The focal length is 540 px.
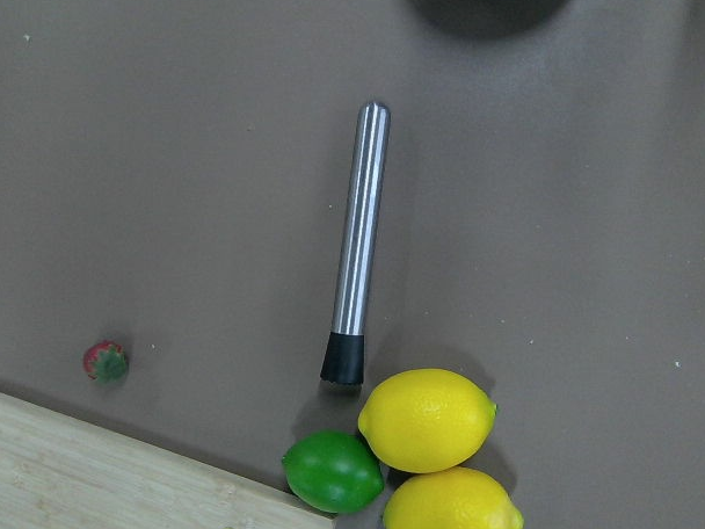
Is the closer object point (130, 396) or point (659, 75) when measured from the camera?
point (659, 75)

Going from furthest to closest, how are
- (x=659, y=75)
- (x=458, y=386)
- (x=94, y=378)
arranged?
(x=94, y=378), (x=659, y=75), (x=458, y=386)

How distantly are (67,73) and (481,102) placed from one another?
346 mm

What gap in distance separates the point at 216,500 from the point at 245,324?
0.13m

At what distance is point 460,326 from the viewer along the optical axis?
0.39m

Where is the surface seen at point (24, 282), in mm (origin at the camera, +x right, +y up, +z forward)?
(-280, -15, 455)

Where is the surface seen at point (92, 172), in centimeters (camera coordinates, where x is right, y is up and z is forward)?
(-21.8, 7.7, 44.9)

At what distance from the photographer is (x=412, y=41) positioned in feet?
1.34

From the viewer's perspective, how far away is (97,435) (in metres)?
0.42

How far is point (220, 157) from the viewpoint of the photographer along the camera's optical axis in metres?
0.43

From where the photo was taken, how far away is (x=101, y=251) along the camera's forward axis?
445mm

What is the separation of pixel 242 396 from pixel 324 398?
0.07 metres

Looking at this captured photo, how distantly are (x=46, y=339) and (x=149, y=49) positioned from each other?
0.26 meters

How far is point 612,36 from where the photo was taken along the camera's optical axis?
1.263ft

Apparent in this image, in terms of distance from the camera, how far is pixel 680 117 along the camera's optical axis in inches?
14.78

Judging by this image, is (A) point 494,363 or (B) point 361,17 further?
(B) point 361,17

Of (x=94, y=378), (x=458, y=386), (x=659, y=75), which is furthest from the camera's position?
(x=94, y=378)

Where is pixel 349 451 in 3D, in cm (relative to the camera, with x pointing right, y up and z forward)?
(-0.2, -12.8, 36.4)

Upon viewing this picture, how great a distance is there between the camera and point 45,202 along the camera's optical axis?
45.5 cm

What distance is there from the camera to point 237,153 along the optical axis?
1.404ft

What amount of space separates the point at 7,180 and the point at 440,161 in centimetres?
36.9

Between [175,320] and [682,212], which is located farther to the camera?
[175,320]

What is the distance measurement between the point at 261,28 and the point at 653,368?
38.7 centimetres
